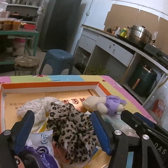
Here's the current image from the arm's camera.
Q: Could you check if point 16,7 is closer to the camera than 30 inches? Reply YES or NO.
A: NO.
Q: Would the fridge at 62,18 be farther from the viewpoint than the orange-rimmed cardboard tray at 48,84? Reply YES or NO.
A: YES.
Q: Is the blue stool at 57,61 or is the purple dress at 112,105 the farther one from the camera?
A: The blue stool.
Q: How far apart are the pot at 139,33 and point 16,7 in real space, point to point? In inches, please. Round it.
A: 88 inches.
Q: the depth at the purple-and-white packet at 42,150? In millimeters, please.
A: 95 millimeters.
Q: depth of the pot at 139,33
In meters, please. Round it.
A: 0.83 meters.
